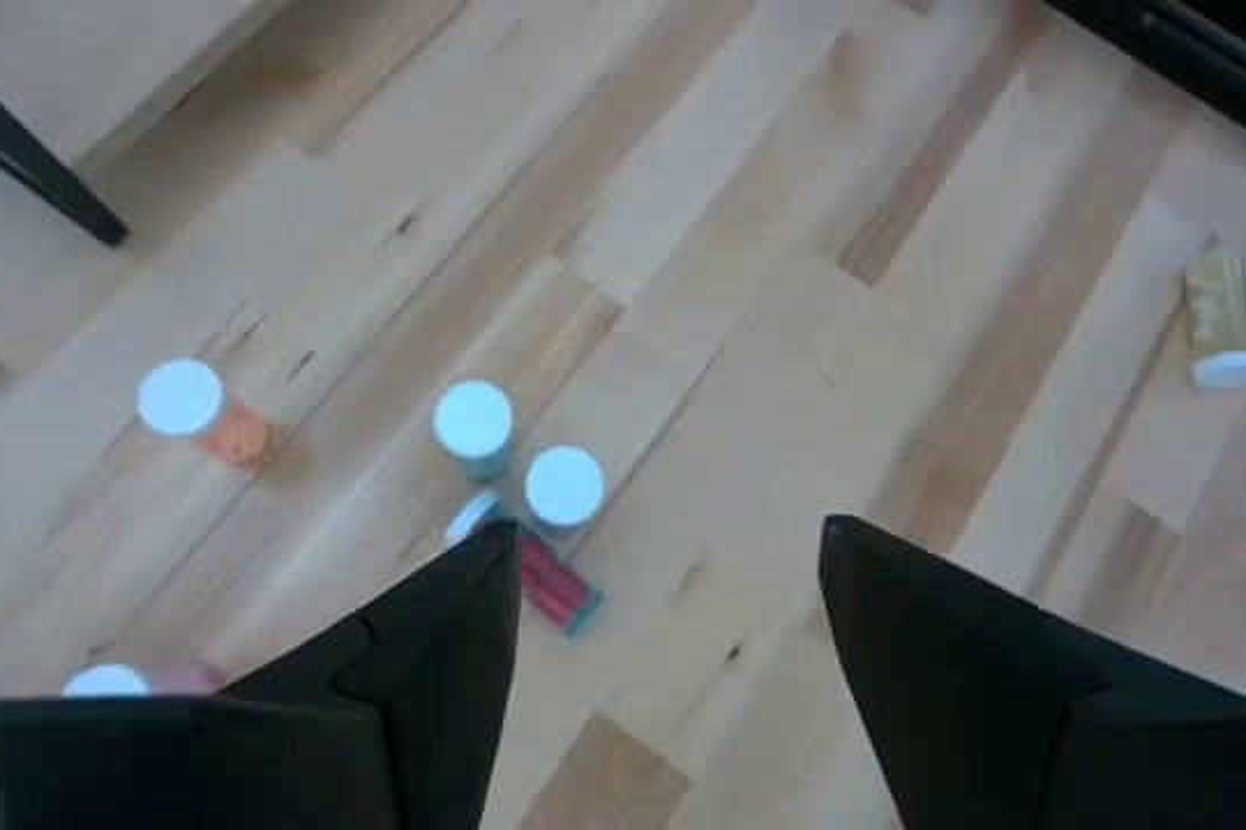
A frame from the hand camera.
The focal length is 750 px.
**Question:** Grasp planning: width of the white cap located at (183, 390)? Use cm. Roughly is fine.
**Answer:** 3 cm

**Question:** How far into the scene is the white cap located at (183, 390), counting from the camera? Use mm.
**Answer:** 245 mm

